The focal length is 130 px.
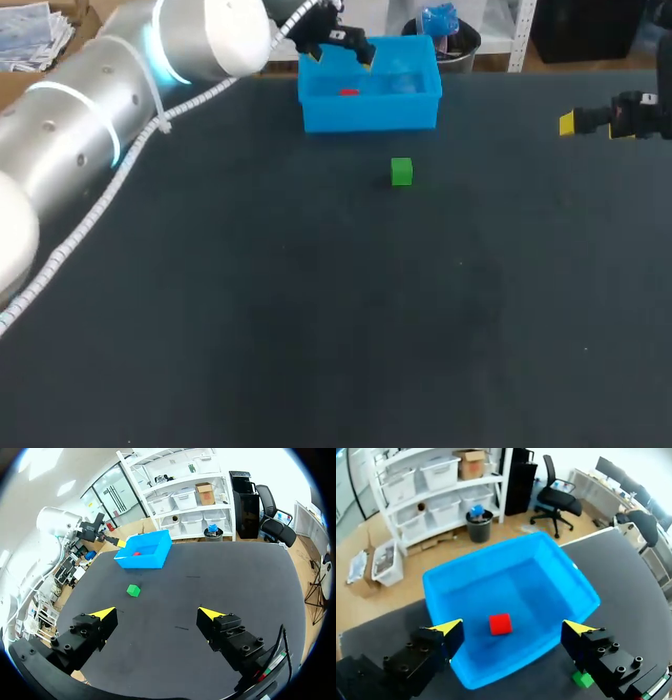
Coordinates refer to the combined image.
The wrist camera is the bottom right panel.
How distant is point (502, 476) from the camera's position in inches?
38.40

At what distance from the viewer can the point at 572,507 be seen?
3.552ft

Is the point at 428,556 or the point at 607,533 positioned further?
the point at 428,556

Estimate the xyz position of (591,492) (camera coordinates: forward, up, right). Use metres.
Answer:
(1.947, 1.663, 1.748)

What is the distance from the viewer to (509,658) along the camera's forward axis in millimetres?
183

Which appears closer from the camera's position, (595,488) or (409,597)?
(409,597)

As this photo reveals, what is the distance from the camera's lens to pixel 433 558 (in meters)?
1.161

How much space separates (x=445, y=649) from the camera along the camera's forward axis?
0.074 meters

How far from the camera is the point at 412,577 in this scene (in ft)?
3.376

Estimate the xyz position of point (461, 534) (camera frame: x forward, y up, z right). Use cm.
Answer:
(134.9, 42.0, -45.8)

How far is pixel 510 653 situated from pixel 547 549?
19.5 cm

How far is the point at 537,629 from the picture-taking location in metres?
0.212

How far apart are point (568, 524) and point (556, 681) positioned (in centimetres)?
161.9

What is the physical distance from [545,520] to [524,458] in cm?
84.2

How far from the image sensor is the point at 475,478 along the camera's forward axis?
914 millimetres

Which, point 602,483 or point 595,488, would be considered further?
point 595,488

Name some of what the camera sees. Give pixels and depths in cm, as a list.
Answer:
- red cube (501, 623): 18.7 cm
- blue box (456, 572): 20.3 cm

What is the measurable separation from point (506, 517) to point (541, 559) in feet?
4.742
